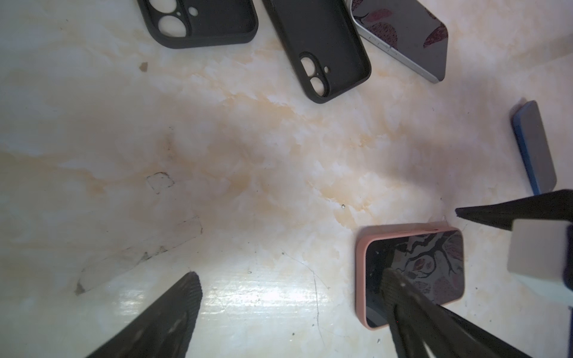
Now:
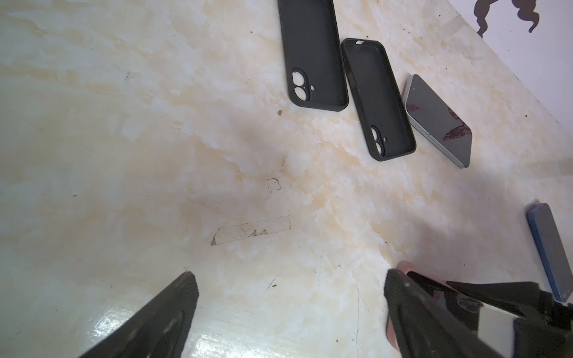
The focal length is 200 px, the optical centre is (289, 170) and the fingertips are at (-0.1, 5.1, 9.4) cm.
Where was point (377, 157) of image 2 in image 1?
[317, 99]
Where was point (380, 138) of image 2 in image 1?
[319, 69]
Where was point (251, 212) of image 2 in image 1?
[132, 231]
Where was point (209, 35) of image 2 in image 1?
out of view
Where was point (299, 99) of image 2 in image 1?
[171, 36]
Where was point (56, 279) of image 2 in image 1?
out of view
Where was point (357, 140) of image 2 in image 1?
[286, 80]
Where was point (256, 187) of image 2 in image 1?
[131, 193]
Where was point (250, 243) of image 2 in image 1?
[143, 270]
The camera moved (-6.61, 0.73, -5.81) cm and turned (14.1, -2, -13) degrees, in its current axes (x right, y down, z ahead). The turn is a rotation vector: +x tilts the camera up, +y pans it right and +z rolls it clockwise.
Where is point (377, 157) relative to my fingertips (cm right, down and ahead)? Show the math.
In image 1: (317, 99)
Lens distortion: small
With the camera's turn undone = (317, 99) rotated by (-14.1, 2, 13) degrees = (332, 159)
Shift in x = 332 - 377 = -45 px
Pixels from centre = 332 - 289 = 43 px
Depth = (focal length * move right - pixels from centre * move ahead) / shift = (200 * (-6.61) - 43 * (-5.81)) / (-45) = (-1322 - (-249.83)) / (-45) = -1072.17 / (-45) = 23.8 cm
Right of the camera = (x - centre x) * depth / focal length = (377 - 289) * 23.8 / 200 = 10.5 cm
Down from the camera = (y - centre y) * depth / focal length = (157 - 170) * 23.8 / 200 = -1.5 cm
Offset = (right, down, depth) - fingertips = (10.5, -1.5, 23.8) - (-0.1, 5.1, 9.4) = (10.6, -6.6, 14.4) cm
Between the fingers? no
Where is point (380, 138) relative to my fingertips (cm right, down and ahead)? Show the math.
In image 1: (319, 69)
Lens distortion: small
With the camera's turn undone = (319, 69) rotated by (-14.1, 2, 13) degrees = (338, 133)
Shift in x = 338 - 380 = -42 px
Pixels from centre = 338 - 289 = 49 px
Depth = (focal length * move right - pixels from centre * move ahead) / shift = (200 * (-6.61) - 49 * (-5.81)) / (-42) = (-1322 - (-284.69)) / (-42) = -1037.31 / (-42) = 24.7 cm
Right of the camera ~ 11.1 cm
Down from the camera ~ -3.8 cm
Offset = (right, down, depth) - fingertips = (11.1, -3.8, 24.7) - (-0.1, 5.1, 9.4) = (11.2, -8.9, 15.3) cm
Between the fingers? no
